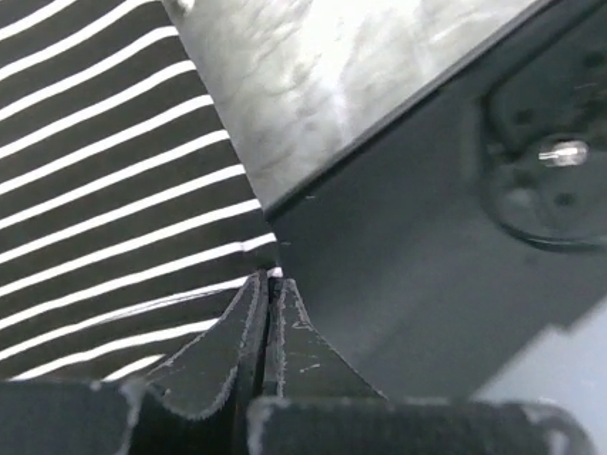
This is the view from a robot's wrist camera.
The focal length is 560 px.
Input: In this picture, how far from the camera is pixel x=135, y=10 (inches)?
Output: 6.7 inches.
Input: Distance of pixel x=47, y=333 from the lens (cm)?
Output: 18.1 centimeters.
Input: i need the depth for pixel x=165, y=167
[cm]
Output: 18.0 centimeters.
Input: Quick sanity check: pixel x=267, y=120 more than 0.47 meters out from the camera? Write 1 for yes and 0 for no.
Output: 0
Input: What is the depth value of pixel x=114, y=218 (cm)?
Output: 18.0 centimeters.
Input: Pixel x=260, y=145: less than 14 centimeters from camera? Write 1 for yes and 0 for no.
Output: 0
